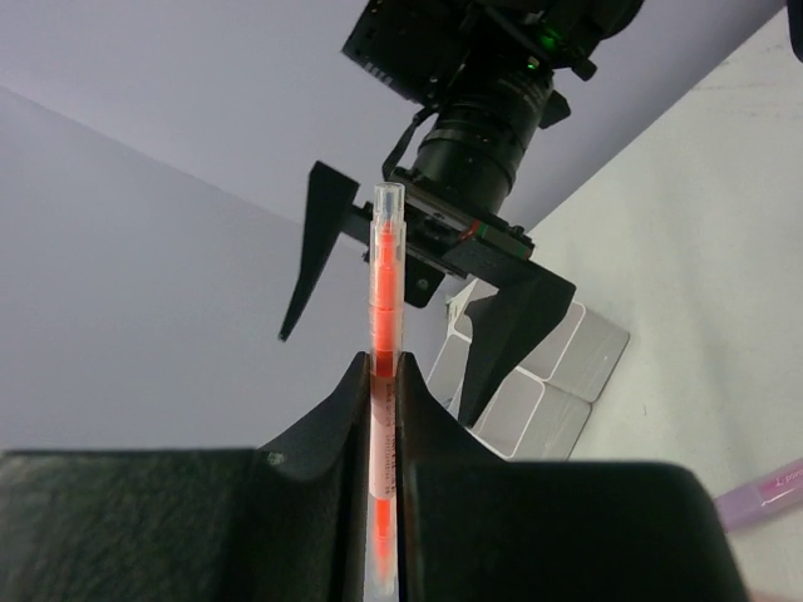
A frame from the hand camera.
lateral correction for the white divided box seen at x=575, y=360: Right 190mm
the orange marker seen at x=389, y=207 sideways distance from gripper: Right 3mm
fingertips to the pink marker seen at x=771, y=494 along approach axis: 47mm
the pink marker seen at x=771, y=494 horizontal offset from tool tip: Right 269mm
the white divided box seen at x=575, y=360 approach-axis distance ahead of gripper: 226mm
TCP to the orange marker seen at x=389, y=207 along tool axis: 24mm
